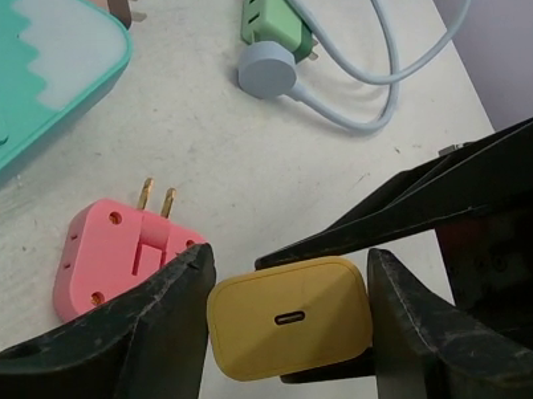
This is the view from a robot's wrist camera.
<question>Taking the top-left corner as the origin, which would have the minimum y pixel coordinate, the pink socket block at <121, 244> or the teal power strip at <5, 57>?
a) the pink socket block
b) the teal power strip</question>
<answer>b) the teal power strip</answer>
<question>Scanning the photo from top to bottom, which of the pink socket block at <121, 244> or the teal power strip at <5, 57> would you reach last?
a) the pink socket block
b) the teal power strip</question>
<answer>a) the pink socket block</answer>
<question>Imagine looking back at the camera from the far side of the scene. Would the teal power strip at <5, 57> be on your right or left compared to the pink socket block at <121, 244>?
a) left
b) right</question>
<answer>b) right</answer>
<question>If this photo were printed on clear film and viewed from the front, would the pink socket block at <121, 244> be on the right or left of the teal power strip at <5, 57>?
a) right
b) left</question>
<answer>a) right</answer>
